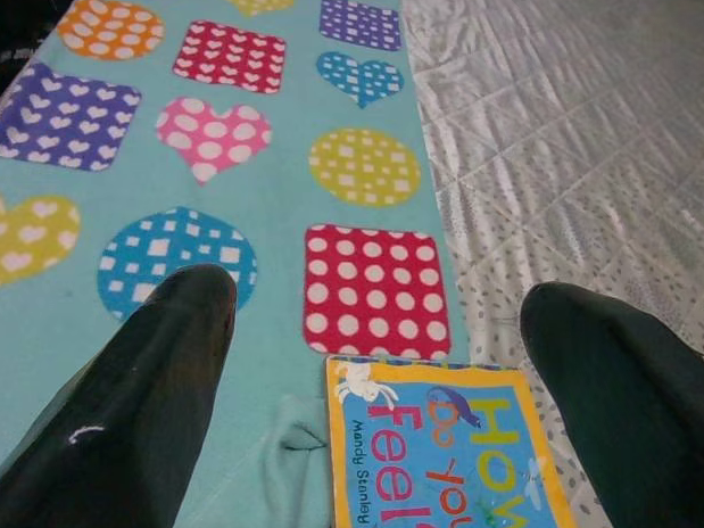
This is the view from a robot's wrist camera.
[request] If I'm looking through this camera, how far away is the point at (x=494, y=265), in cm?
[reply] Roughly 50.0 centimetres from the viewpoint.
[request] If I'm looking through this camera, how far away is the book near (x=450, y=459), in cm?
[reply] Roughly 35.1 centimetres from the viewpoint.
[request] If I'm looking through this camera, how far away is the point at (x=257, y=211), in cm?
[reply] Roughly 47.5 centimetres from the viewpoint.
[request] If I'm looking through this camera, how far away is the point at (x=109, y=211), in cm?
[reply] Roughly 43.4 centimetres from the viewpoint.
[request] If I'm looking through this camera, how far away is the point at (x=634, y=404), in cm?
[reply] Roughly 6.8 centimetres from the viewpoint.
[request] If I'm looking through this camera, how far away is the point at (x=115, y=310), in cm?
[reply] Roughly 37.6 centimetres from the viewpoint.
